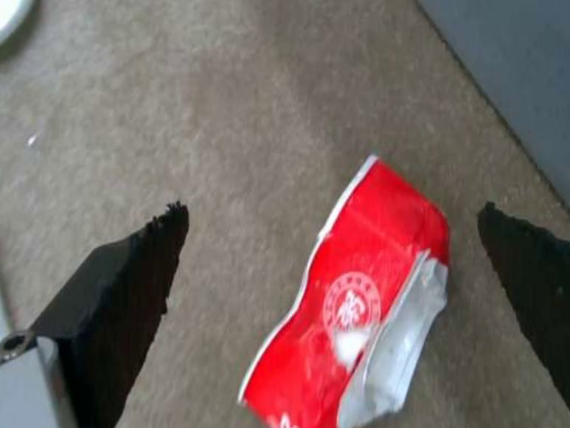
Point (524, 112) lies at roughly 23 centimetres from the camera.
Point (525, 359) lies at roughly 23 centimetres from the camera.
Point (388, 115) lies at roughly 31 centimetres from the camera.
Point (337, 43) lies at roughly 34 centimetres from the camera.
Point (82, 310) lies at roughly 8 centimetres from the camera.
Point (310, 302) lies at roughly 25 centimetres from the camera.
